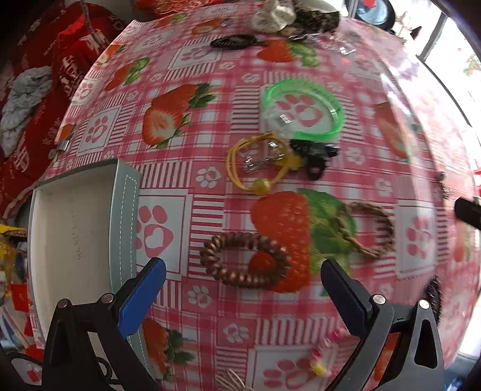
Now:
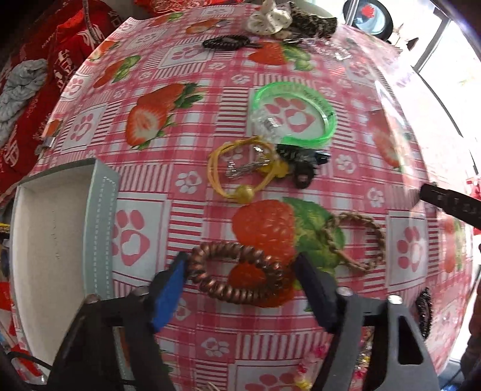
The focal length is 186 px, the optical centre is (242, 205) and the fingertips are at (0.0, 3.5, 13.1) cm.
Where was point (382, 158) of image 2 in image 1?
[389, 150]
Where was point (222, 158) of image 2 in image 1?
[239, 154]
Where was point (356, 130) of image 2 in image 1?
[364, 123]
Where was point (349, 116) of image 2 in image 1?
[357, 109]
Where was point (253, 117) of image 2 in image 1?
[266, 114]
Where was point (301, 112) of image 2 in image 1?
[310, 108]
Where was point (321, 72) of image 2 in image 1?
[327, 67]
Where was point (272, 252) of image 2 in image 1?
[289, 240]
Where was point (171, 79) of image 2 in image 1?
[183, 80]
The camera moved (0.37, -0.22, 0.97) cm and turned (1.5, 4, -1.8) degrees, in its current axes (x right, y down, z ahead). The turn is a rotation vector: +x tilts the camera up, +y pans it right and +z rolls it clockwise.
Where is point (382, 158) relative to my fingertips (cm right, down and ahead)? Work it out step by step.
Same point in image 1: (389, 150)
Lens distortion: too large to triangulate
Estimated depth ≈ 14.2 cm
Right of the camera ≈ 13.9 cm
Down from the camera ≈ -4.7 cm
Offset = (right, down, depth) − fingertips = (13.9, -4.7, 14.2) − (0.0, 3.5, 13.1) = (13.9, -8.2, 1.1) cm
Between the fingers? no
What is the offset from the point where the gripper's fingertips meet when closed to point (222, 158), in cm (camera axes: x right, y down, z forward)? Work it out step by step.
Same point in image 1: (239, 154)
Lens distortion: small
Without the rotation = (239, 154) rotated by (-1.5, -4, 1.8) degrees = (228, 159)
Parallax in x = 228 − 222 = 6 px, too small to triangulate
Estimated depth ≈ 14.0 cm
Right of the camera ≈ -1.5 cm
Down from the camera ≈ -3.7 cm
Offset = (right, down, depth) − fingertips = (-1.5, -3.7, 14.0) − (0.0, 3.5, 13.1) = (-1.5, -7.2, 0.9) cm
Between the fingers? no
